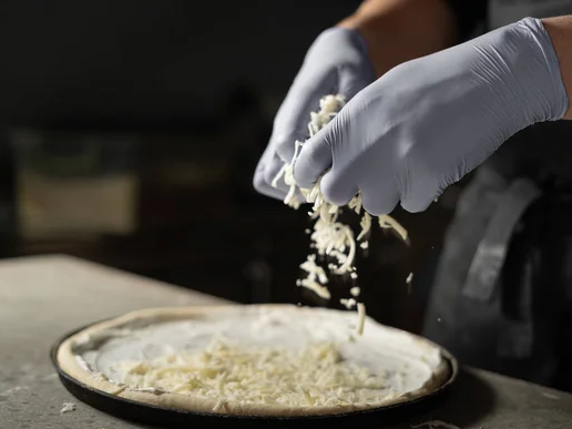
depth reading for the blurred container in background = 207.5 cm
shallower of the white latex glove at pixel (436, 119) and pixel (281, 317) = the white latex glove at pixel (436, 119)
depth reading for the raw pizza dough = 107.5 cm
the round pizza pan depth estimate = 82.2 cm
